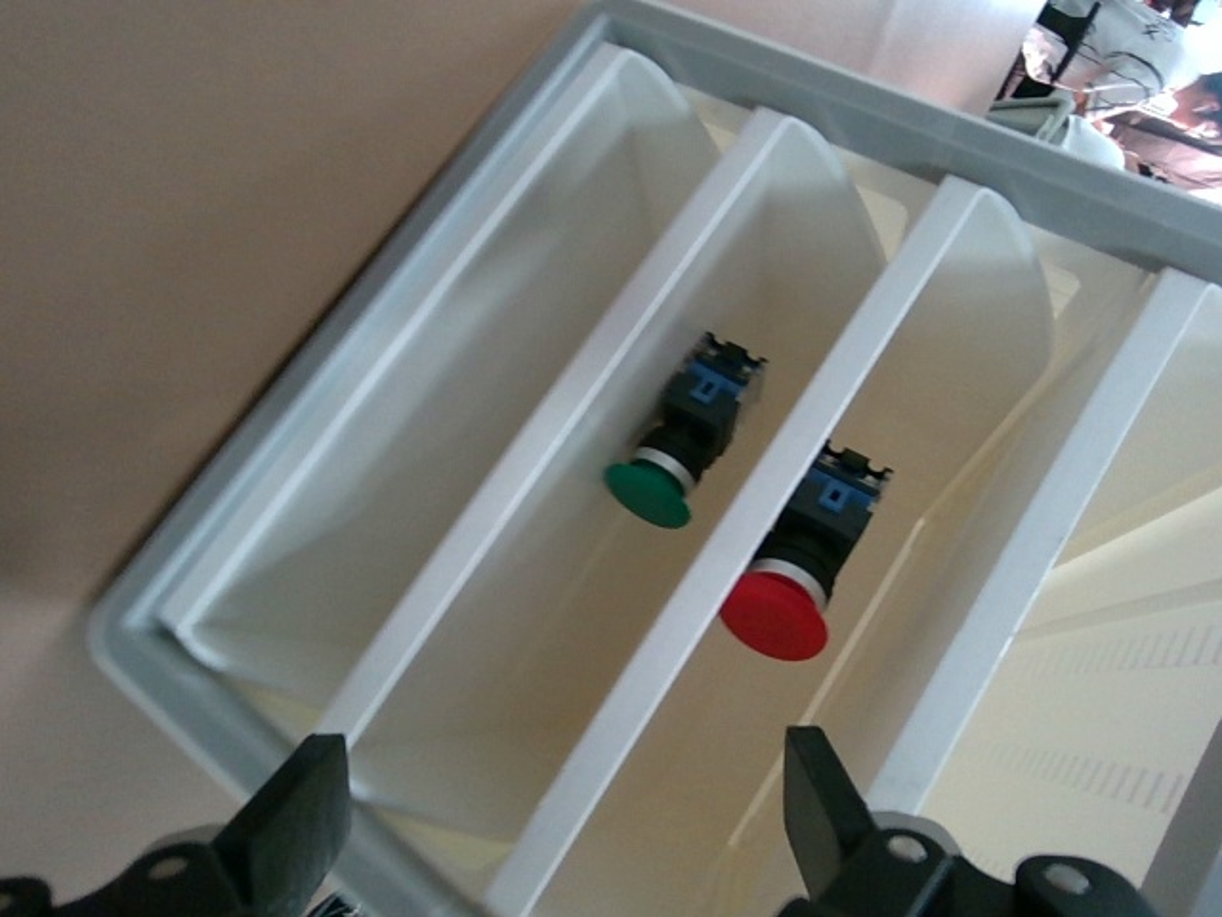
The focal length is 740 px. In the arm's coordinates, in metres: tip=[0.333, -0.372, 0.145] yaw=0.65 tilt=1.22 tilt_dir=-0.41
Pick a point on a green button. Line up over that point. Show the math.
Green button: at (638, 486)
Going straight down, the gripper lands at: (155, 411)
Gap right in the image ≈ 0.098 m
Gap up in the image ≈ -0.081 m
Image right, in the arm's axes = (cos(yaw), sin(yaw)) = (cos(0.65), sin(0.65)) = (0.796, 0.605)
Image up, in the arm's axes = (-sin(yaw), cos(yaw)) = (-0.605, 0.796)
Move = gap right × image right + gap up × image up = 0.098 × (0.796, 0.605) + (-0.081) × (-0.605, 0.796) = (0.127, -0.005) m
Target = tip + move = (0.333, -0.372) + (0.127, -0.005) = (0.460, -0.377) m
Length of the move = √(0.127² + (-0.005)²) = 0.127 m
Lined up before moving (within 0.02 m)? 0.127 ≥ 0.02, so no
